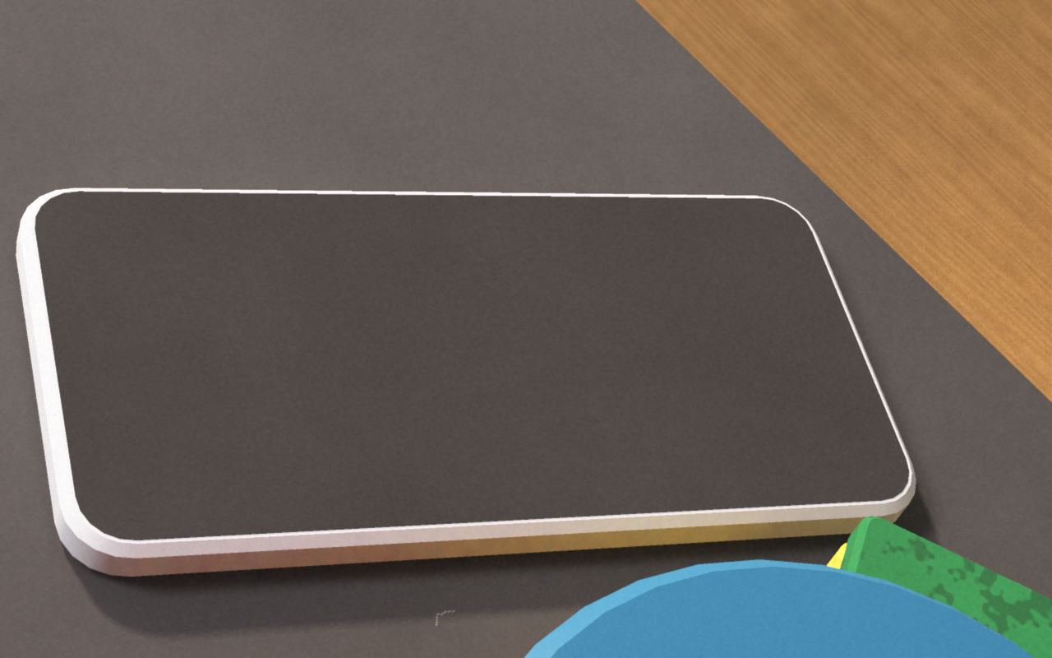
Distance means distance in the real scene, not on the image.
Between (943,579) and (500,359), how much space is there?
0.081 m

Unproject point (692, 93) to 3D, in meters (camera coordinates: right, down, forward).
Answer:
(0.032, -0.045, 0.409)

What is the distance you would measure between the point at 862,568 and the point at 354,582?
7.6 centimetres

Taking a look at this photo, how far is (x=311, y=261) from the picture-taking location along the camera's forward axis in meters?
0.342

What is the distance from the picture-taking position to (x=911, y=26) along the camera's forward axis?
1.725 m

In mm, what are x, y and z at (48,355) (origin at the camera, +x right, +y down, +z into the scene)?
(-71, 4, 316)

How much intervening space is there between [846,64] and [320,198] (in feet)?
4.466

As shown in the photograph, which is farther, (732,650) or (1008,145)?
(1008,145)

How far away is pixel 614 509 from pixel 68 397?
85mm

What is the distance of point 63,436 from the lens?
0.308 meters

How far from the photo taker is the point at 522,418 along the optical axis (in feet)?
1.102

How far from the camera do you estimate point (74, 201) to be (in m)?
0.335

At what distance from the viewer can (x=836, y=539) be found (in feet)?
1.152

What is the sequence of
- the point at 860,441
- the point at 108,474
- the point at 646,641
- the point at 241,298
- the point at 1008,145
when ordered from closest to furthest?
1. the point at 646,641
2. the point at 108,474
3. the point at 241,298
4. the point at 860,441
5. the point at 1008,145

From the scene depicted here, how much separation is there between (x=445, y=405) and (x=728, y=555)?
0.172ft

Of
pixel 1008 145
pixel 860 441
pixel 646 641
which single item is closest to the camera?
pixel 646 641

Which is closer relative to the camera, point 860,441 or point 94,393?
point 94,393

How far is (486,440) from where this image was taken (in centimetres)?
33.1

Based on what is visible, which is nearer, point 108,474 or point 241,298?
point 108,474

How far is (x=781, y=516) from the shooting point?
1.119 ft

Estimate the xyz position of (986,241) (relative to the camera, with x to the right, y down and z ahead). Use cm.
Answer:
(34.5, -6.5, 159.1)

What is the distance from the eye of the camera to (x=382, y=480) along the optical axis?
320 mm
